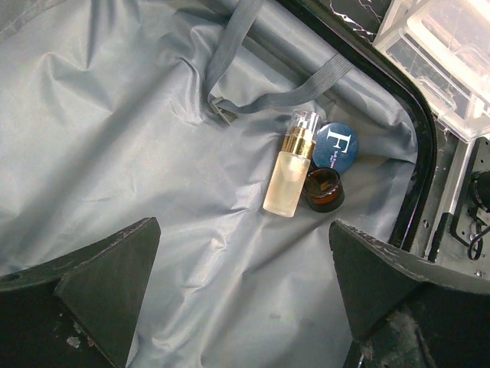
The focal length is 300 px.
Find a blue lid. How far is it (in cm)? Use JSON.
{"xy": [335, 149], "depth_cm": 36.1}
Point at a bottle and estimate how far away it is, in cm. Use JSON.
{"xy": [293, 161], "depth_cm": 33.1}
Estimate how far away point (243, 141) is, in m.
0.346
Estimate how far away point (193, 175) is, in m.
0.324
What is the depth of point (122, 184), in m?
0.298
